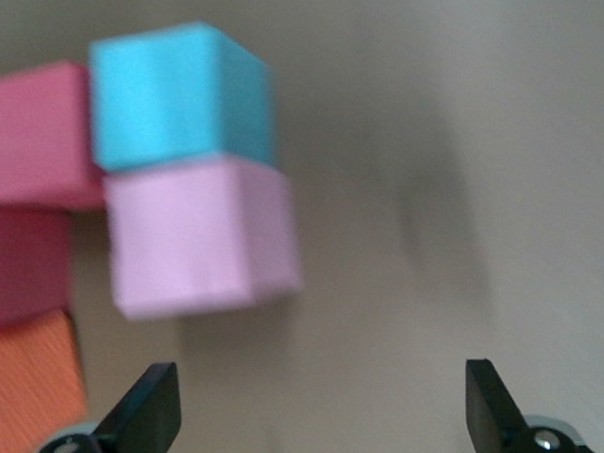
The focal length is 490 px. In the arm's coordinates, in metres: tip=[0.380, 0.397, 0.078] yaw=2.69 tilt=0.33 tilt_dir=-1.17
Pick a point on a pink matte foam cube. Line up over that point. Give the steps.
Pink matte foam cube: pixel (34, 111)
Spot straight below the gripper: (375, 324)
Error right in the picture ≈ -0.150 m
Error up in the picture ≈ 0.105 m
Picture right, in the arm's axes = (cos(yaw), sin(yaw)) = (cos(2.69), sin(2.69)) = (-0.900, 0.436)
Picture up, in the arm's axes = (-sin(yaw), cos(yaw)) = (-0.436, -0.900)
Move = error right * picture right + error up * picture up = -0.150 * (-0.900, 0.436) + 0.105 * (-0.436, -0.900) = (0.089, -0.160) m
New position = tip + move = (0.380, 0.397) + (0.089, -0.160) = (0.469, 0.237) m
Distance to move = sqrt(0.089^2 + (-0.160)^2) = 0.183 m
Lined up before the move (within 0.02 m)? 0.183 >= 0.02, so no
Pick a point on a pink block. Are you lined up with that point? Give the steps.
Pink block: pixel (203, 231)
Spot straight below the gripper: (375, 324)
Error right in the picture ≈ -0.060 m
Error up in the picture ≈ 0.046 m
Picture right, in the arm's axes = (cos(yaw), sin(yaw)) = (cos(2.69), sin(2.69)) = (-0.900, 0.436)
Picture up, in the arm's axes = (-sin(yaw), cos(yaw)) = (-0.436, -0.900)
Move = error right * picture right + error up * picture up = -0.060 * (-0.900, 0.436) + 0.046 * (-0.436, -0.900) = (0.034, -0.068) m
New position = tip + move = (0.380, 0.397) + (0.034, -0.068) = (0.414, 0.329) m
Distance to move = sqrt(0.034^2 + (-0.068)^2) = 0.076 m
Lined up (within 0.02 m)? 0.076 >= 0.02, so no
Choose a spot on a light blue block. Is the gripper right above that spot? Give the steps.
Light blue block: pixel (180, 94)
Spot straight below the gripper: (375, 324)
Error right in the picture ≈ -0.072 m
Error up in the picture ≈ 0.107 m
Picture right, in the arm's axes = (cos(yaw), sin(yaw)) = (cos(2.69), sin(2.69)) = (-0.900, 0.436)
Picture up, in the arm's axes = (-sin(yaw), cos(yaw)) = (-0.436, -0.900)
Move = error right * picture right + error up * picture up = -0.072 * (-0.900, 0.436) + 0.107 * (-0.436, -0.900) = (0.018, -0.128) m
New position = tip + move = (0.380, 0.397) + (0.018, -0.128) = (0.398, 0.269) m
Distance to move = sqrt(0.018^2 + (-0.128)^2) = 0.129 m
Lined up (within 0.02 m)? 0.129 >= 0.02, so no
